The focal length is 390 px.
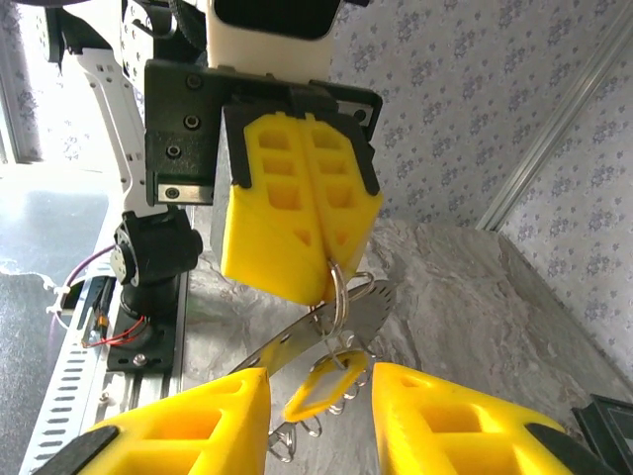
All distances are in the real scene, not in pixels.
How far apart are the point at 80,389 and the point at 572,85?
0.978 meters

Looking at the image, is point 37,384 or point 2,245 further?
point 2,245

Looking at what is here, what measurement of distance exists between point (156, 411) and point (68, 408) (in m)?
0.412

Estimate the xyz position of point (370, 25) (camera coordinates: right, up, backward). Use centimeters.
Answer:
(8.7, 35.1, -63.3)

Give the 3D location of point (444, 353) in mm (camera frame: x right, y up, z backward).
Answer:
(192, -175, -582)

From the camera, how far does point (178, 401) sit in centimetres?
7.3

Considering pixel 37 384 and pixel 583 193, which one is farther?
pixel 583 193

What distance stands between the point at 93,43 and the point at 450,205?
78.5 centimetres

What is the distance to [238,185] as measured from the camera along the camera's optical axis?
4.40 inches

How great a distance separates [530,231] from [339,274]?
91.9 centimetres

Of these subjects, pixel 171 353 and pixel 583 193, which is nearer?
pixel 171 353

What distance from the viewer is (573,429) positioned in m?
0.541

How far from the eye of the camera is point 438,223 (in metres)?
0.967

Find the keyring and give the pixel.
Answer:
[340,295]

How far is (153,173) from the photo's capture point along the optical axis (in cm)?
15.7

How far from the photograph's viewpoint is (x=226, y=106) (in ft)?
0.438

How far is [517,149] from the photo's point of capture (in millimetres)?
861

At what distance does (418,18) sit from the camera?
640 mm
